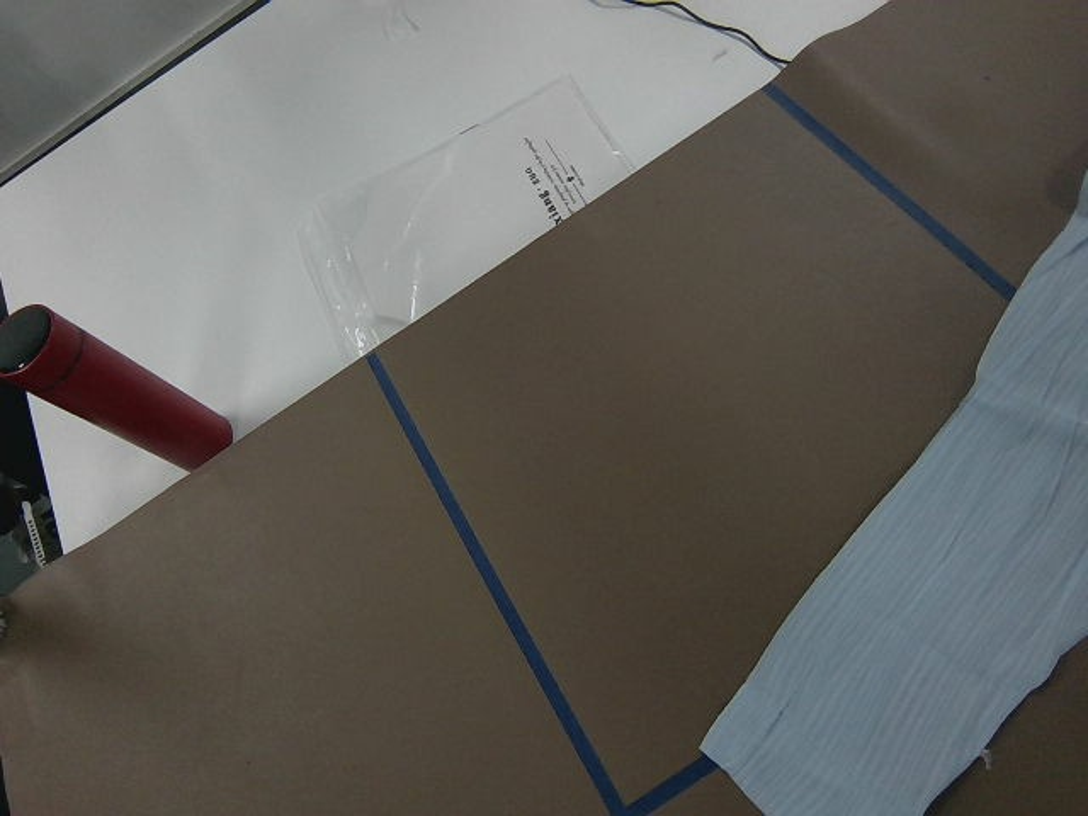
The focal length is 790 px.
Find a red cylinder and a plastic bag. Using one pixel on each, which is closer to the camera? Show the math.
Red cylinder: pixel (111, 400), depth: about 66.4 cm
Plastic bag: pixel (451, 221), depth: about 83.0 cm
Compare the depths: 66.4 < 83.0
Answer: red cylinder
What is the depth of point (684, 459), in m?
0.549
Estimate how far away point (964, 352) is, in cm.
52.4
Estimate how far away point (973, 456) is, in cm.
49.7
